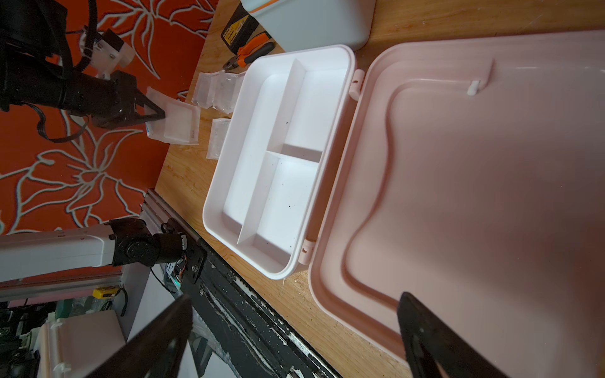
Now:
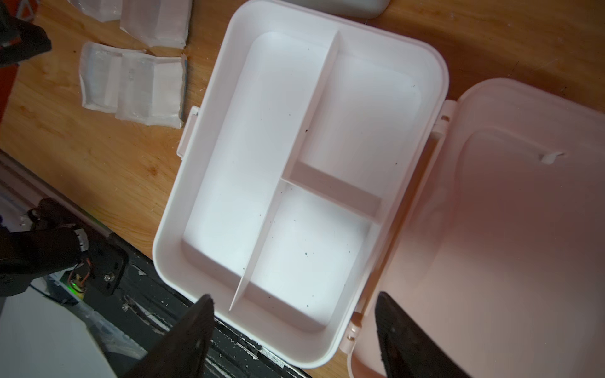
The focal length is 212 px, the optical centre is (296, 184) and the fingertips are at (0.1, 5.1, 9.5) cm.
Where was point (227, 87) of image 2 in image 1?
[245, 113]
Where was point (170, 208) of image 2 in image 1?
[211, 189]
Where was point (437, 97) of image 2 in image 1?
[347, 71]
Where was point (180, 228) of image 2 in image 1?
[220, 203]
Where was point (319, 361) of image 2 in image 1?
[284, 271]
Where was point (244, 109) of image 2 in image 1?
[255, 123]
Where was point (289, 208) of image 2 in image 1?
[279, 176]
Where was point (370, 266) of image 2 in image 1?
[314, 195]
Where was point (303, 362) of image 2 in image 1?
[275, 273]
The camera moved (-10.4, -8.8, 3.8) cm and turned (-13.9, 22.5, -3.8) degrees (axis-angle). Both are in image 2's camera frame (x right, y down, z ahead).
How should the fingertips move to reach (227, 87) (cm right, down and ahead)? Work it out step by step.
In image 1: (245, 113)
Lens distortion: small
Corrected for the turn = (245, 113) rotated by (13.9, -22.5, 3.8) degrees = (134, 17)
Parallax in x = 134 − 227 = -93 px
Pixels from centre = 134 − 296 = -162 px
Depth = (focal length × move right − pixels from centre × move ahead) ÷ parallax = (212 × (-10.4) − (-162) × 3.8) ÷ (-93) = (-2204.8 − (-615.6)) ÷ (-93) = -1589.2 ÷ (-93) = 17.1 cm
Right of the camera ≈ -5.5 cm
Down from the camera ≈ -7.3 cm
From the fingertips = (right, down, depth) − fingertips = (-5.5, -7.3, 17.1) − (0.1, 5.1, 9.5) = (-5.6, -12.4, 7.6) cm
Between the fingers? no
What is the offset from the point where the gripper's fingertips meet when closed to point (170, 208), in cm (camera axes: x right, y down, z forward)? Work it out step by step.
In image 1: (211, 189)
Lens distortion: small
Corrected for the turn = (211, 189) rotated by (13.9, -22.5, 3.8) degrees = (85, 118)
Parallax in y = 118 − 208 = -90 px
Pixels from centre = 118 − 184 = -66 px
Depth = (focal length × move down − pixels from centre × move ahead) ÷ parallax = (212 × (-8.8) − (-66) × 3.8) ÷ (-90) = (-1865.6 − (-250.8)) ÷ (-90) = -1614.8 ÷ (-90) = 17.9 cm
Right of the camera = (x − centre x) × depth ÷ focal length = (170 − 296) × 17.9 ÷ 212 = -10.6 cm
Down from the camera = (y − centre y) × depth ÷ focal length = (208 − 184) × 17.9 ÷ 212 = 2.0 cm
From the fingertips = (right, down, depth) − fingertips = (-10.6, 2.0, 17.9) − (0.1, 5.1, 9.5) = (-10.7, -3.1, 8.4) cm
Between the fingers? no
